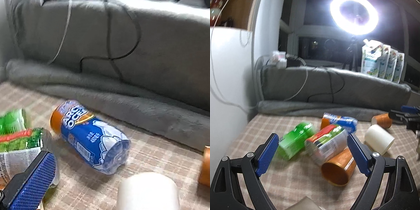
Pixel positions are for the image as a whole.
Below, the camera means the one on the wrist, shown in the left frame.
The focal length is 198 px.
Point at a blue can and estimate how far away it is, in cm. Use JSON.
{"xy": [92, 141], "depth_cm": 24.4}
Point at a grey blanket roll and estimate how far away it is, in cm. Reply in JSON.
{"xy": [195, 95], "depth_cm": 31.5}
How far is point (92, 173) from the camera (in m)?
0.27
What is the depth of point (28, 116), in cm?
30.3
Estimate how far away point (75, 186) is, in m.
0.25
